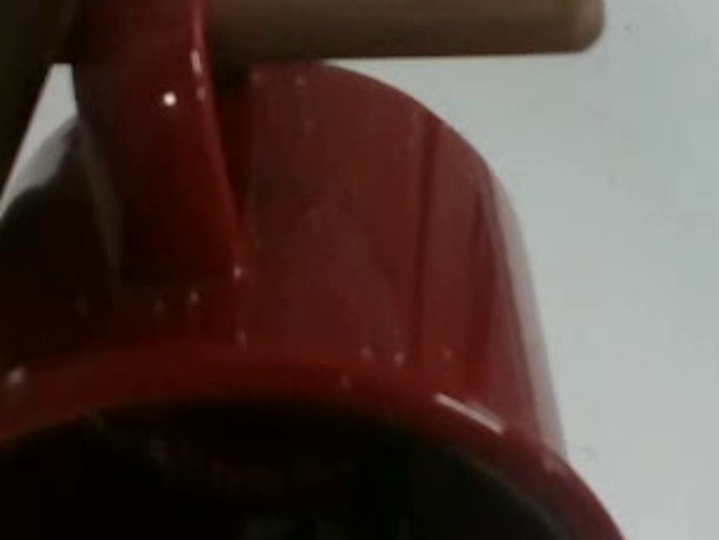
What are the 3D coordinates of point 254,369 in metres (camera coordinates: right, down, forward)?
(-0.010, 0.010, 0.146)

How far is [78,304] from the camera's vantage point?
0.513 ft

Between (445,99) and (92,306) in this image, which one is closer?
(92,306)

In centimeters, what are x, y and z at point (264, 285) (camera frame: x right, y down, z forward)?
(-1.0, 0.2, 15.5)

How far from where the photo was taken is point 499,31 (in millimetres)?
150

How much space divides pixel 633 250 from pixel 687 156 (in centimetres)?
5.5

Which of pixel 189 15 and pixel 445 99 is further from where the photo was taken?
pixel 445 99

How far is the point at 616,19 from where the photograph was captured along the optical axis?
57.3 cm

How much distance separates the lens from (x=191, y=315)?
150 mm

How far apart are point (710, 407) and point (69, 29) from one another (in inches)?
15.84

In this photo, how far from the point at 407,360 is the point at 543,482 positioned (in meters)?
0.021

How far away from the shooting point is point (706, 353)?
1.715 ft

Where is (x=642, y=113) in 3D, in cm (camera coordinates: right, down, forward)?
(11.3, -6.2, 55.7)

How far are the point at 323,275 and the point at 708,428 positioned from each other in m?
0.379

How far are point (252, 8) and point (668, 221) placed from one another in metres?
0.407

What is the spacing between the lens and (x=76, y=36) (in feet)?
0.503

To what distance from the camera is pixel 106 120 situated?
5.98 inches

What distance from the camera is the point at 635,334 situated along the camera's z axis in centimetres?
51.5

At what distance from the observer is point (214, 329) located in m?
0.149
